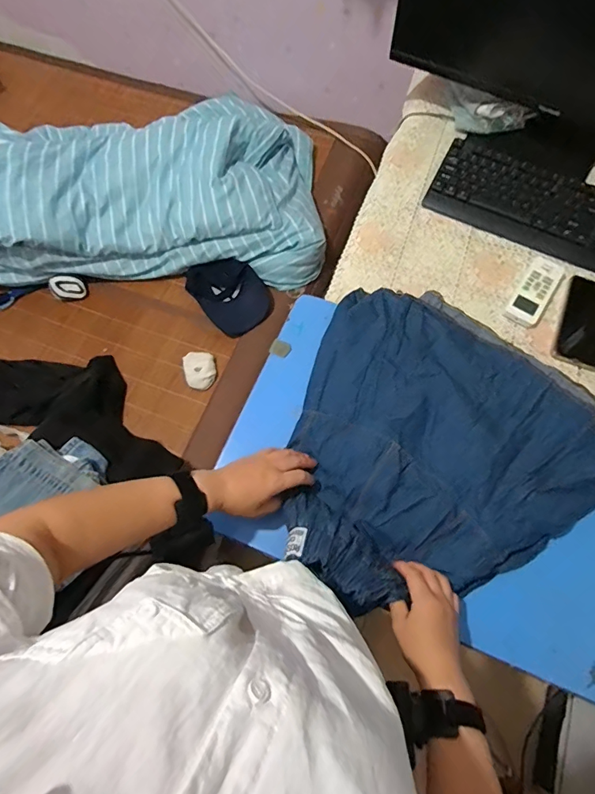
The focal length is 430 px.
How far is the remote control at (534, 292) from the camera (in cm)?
72.4
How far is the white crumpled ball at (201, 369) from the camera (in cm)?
104.1
